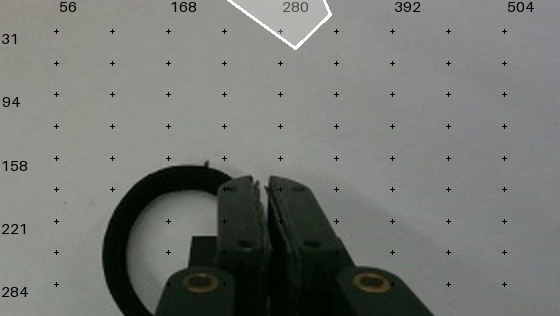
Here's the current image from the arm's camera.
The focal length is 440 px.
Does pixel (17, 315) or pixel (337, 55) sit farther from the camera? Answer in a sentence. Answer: Between pixel (337, 55) and pixel (17, 315), the one that lies farther from the camera is pixel (337, 55).
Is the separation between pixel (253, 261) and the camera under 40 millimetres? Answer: No
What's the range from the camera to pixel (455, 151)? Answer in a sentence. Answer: In this image, the depth of pixel (455, 151) is roughly 125 millimetres.
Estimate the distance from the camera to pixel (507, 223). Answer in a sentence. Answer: The depth at pixel (507, 223) is 115 millimetres.
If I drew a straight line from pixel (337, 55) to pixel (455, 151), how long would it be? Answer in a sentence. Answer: The real-world distance between pixel (337, 55) and pixel (455, 151) is approximately 46 millimetres.
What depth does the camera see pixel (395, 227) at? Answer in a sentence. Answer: The distance from the camera to pixel (395, 227) comes out to 116 millimetres.
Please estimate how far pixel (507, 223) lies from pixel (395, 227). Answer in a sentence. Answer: The segment joining pixel (507, 223) and pixel (395, 227) has a length of 27 millimetres.
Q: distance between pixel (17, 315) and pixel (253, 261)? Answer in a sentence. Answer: The straight-line distance between pixel (17, 315) and pixel (253, 261) is 79 millimetres.
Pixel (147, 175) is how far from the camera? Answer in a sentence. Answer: Seen from the camera, pixel (147, 175) lies at a depth of 126 millimetres.
